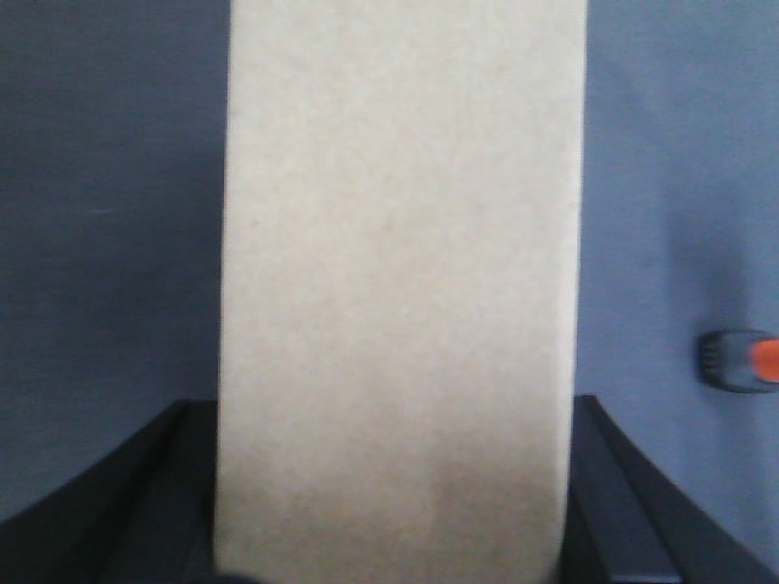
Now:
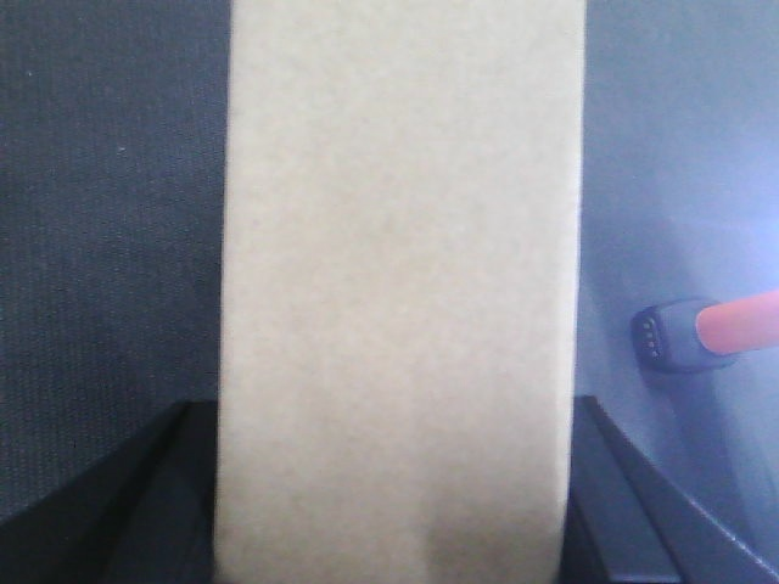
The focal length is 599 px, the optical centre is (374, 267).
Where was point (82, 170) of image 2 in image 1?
hidden
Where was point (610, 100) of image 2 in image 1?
[715, 147]
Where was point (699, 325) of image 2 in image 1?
[754, 354]
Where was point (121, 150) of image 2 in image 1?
hidden
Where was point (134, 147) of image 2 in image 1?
hidden
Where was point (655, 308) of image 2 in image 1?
[720, 334]
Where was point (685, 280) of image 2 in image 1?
[750, 314]
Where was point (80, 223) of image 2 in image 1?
hidden
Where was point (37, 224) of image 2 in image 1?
hidden
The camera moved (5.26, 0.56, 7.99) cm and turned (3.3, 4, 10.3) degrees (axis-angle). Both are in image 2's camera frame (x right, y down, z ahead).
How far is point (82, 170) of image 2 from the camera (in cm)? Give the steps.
Same point in image 1: hidden, so can't triangulate
Depth ≈ 25.8 cm
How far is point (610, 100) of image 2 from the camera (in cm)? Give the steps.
Same point in image 1: (715, 147)
Lens distortion: small
With the camera's turn undone = (715, 147) rotated by (-3.3, -4, -10.3) degrees = (636, 133)
Shift in y = 133 − 100 = 33 px
Pixels from centre = 133 − 267 = -134 px
Depth = (focal length × move down − pixels from centre × move ahead) / shift = (599 × 0.56 − (-134) × 7.99) / 33 = (335.44 − (-1070.66)) / 33 = 1406.1 / 33 = 42.6 cm
